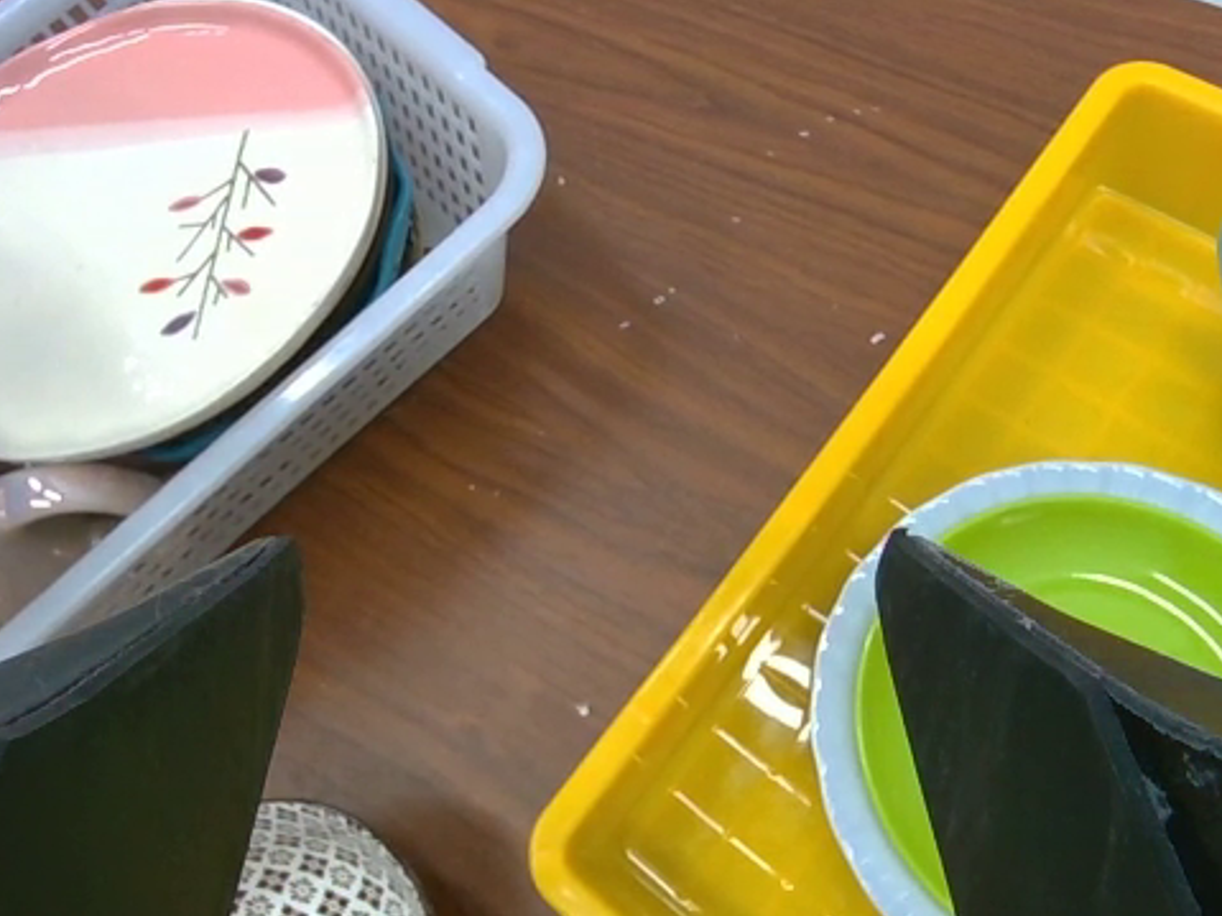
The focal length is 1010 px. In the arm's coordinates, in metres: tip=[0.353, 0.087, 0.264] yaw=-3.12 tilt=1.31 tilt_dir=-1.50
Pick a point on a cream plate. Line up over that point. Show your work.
Cream plate: pixel (131, 218)
Where the gripper would land: (707, 755)
Offset right in the image ≈ -0.202 m
Offset up in the image ≈ 0.184 m
Image right, in the arm's axes = (cos(yaw), sin(yaw)) = (cos(-3.12), sin(-3.12)) = (-1.000, -0.022)
Image up, in the arm's axes = (-sin(yaw), cos(yaw)) = (0.022, -1.000)
Move = offset right * image right + offset up * image up = -0.202 * (-1.000, -0.022) + 0.184 * (0.022, -1.000) = (0.206, -0.180) m
Goal = tip + move = (0.353, 0.087) + (0.206, -0.180) = (0.559, -0.093) m
Length of the move = sqrt(0.206^2 + (-0.180)^2) = 0.274 m
Lined up before the move (within 0.02 m)? 0.274 >= 0.02, so no
